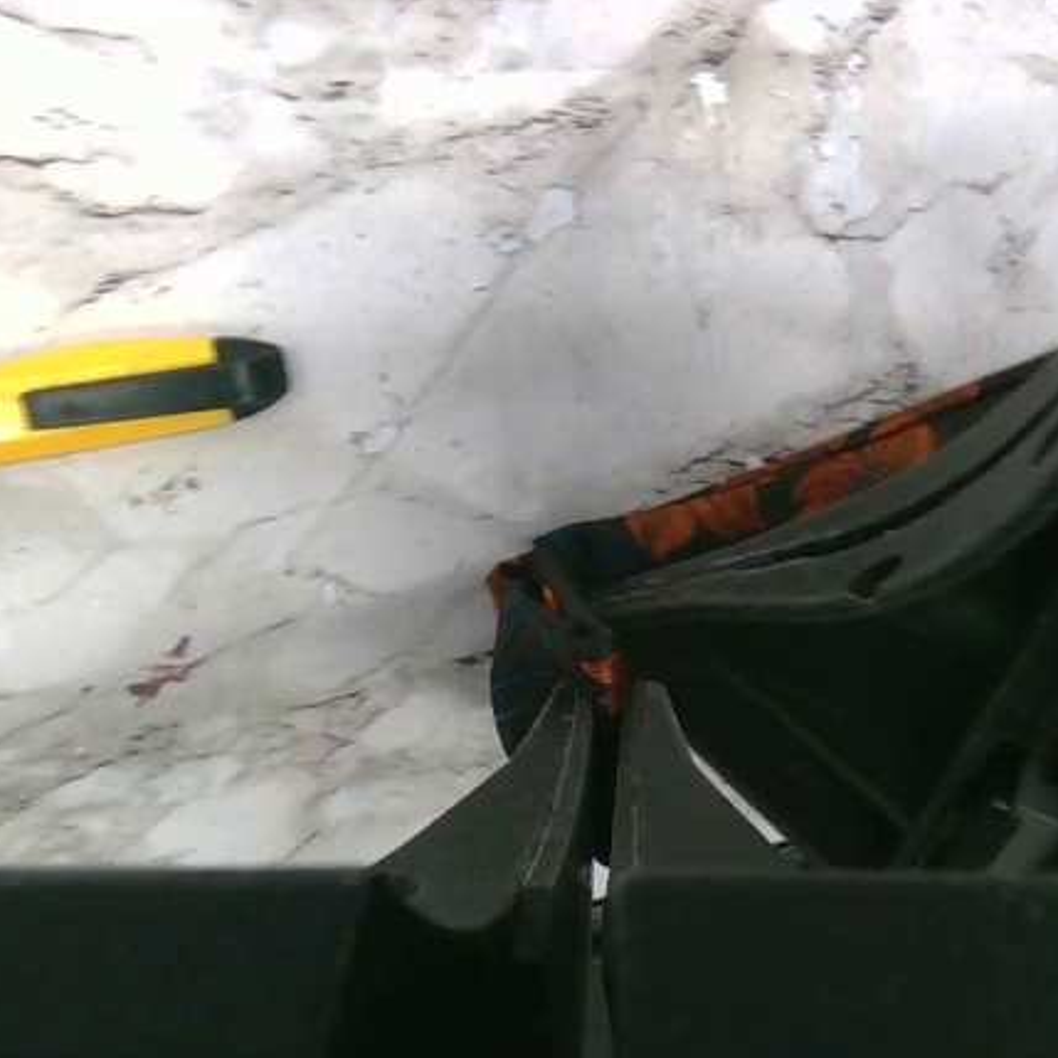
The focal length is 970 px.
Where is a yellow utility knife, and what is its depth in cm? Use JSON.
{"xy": [94, 395], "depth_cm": 15.0}
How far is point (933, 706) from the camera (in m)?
0.144
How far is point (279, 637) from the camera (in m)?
0.184
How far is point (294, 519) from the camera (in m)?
0.179
